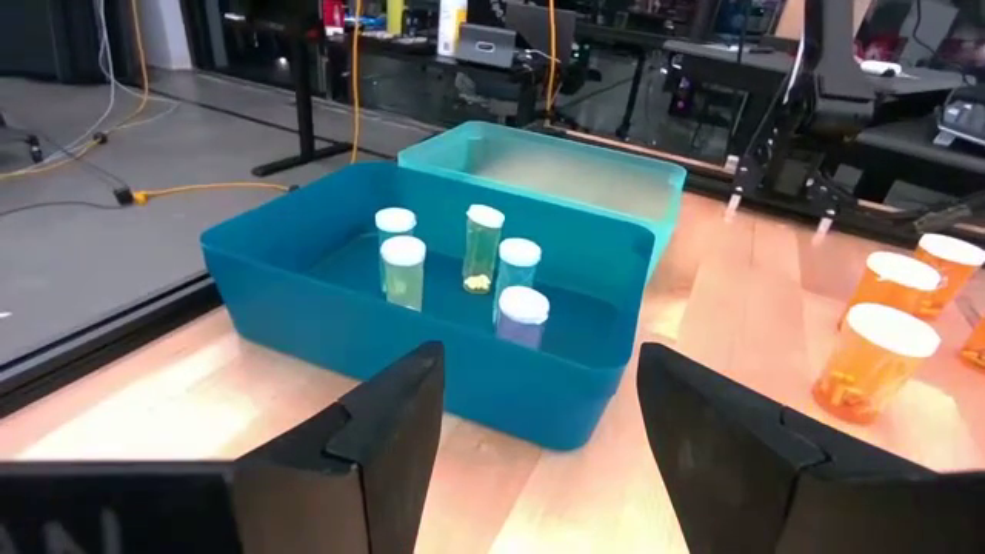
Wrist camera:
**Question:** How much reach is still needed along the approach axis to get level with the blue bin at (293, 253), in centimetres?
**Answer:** Close to 25.4 centimeters.

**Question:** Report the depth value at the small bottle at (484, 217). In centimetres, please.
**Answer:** It's roughly 36.0 centimeters from the lens.

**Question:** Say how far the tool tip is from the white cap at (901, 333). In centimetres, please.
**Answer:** I estimate 28.9 centimeters.

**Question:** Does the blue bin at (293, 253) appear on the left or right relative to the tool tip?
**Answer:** Hmm, left.

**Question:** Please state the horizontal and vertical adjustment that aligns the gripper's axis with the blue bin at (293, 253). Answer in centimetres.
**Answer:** Shift 16.1 centimeters left and 4.9 centimeters down.

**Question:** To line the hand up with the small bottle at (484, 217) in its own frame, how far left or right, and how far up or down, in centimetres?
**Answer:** Shift 2.0 centimeters left and 2.4 centimeters down.

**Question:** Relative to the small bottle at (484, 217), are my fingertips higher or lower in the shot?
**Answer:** The fingertips are lower in the shot.

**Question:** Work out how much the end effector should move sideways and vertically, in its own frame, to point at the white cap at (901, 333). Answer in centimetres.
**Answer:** It's 22.6 centimeters right and 7.1 centimeters down.

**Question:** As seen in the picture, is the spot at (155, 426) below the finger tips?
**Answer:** Yes.

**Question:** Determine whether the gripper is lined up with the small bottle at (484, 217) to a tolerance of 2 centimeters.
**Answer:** No

